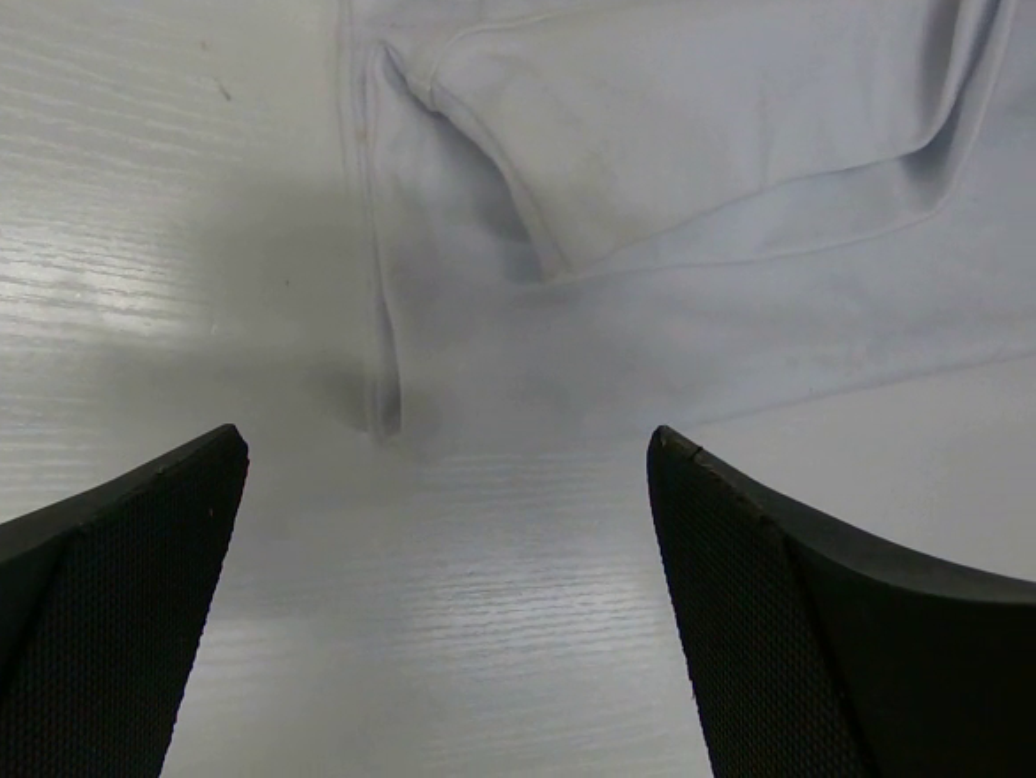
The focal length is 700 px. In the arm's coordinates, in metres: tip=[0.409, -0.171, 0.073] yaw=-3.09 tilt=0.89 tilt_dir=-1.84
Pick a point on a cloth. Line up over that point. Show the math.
Cloth: at (672, 192)
Spot straight below the gripper: (379, 405)
Error right in the image: about 0.097 m
Error up in the image: about 0.067 m
Image right, in the arm's axes = (cos(yaw), sin(yaw)) = (cos(-3.09), sin(-3.09)) = (-0.999, -0.052)
Image up, in the arm's axes = (-sin(yaw), cos(yaw)) = (0.052, -0.999)
Move = error right * image right + error up * image up = 0.097 * (-0.999, -0.052) + 0.067 * (0.052, -0.999) = (-0.093, -0.072) m
New position = tip + move = (0.409, -0.171) + (-0.093, -0.072) = (0.316, -0.243) m
Length of the move = sqrt((-0.093)^2 + (-0.072)^2) = 0.118 m
Lined up before moving (within 0.02 m)? 0.118 >= 0.02, so no
